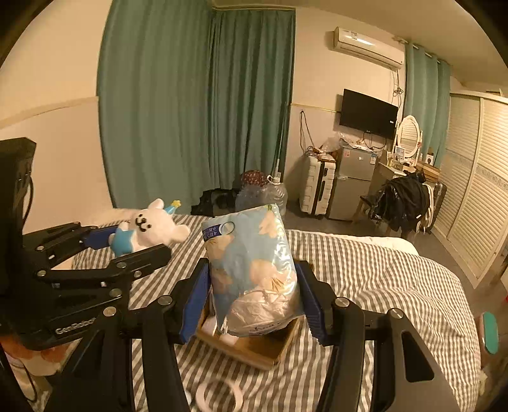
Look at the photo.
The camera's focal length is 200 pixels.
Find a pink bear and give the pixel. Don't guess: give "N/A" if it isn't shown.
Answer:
N/A
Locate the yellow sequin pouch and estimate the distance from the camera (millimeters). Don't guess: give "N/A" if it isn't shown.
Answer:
N/A
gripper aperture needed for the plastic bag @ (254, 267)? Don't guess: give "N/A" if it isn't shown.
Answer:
45 mm
